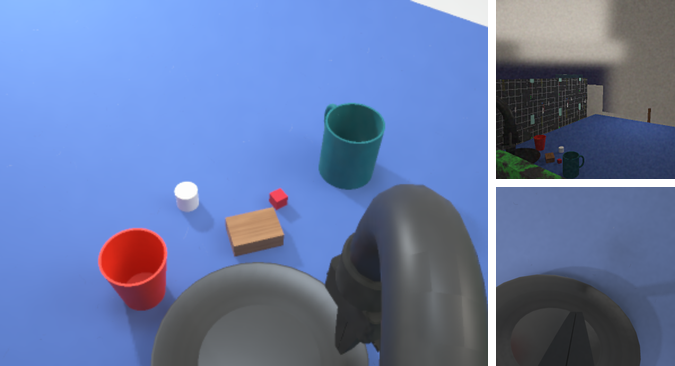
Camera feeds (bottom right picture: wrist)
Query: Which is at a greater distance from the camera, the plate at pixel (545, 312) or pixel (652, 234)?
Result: the plate at pixel (545, 312)
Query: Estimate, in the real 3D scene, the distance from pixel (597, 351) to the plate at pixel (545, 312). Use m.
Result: 0.109 meters or so.
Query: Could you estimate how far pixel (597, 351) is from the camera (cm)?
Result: I'd say 17.0 centimeters.
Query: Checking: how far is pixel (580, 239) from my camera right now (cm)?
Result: 13.9 centimeters or so.
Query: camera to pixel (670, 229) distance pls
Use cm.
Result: I'd say 13.2 centimeters.
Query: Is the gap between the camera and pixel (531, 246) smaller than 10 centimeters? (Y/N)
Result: N.
